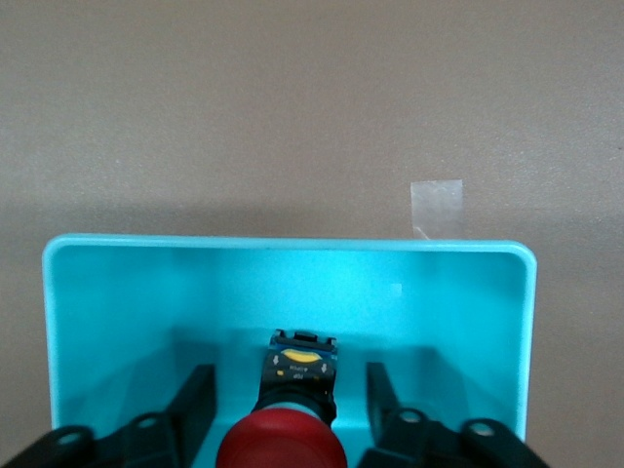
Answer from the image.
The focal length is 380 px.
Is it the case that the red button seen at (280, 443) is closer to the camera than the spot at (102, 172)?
yep
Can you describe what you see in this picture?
A turquoise bin sits on a plain brownish-grey surface, with a push button that has a black body in the bin and two black gripper fingers reaching in from the bottom of the view.
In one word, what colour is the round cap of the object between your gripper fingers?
Red
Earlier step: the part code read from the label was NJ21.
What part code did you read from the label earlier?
The part code was NJ21.
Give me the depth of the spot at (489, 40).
167mm
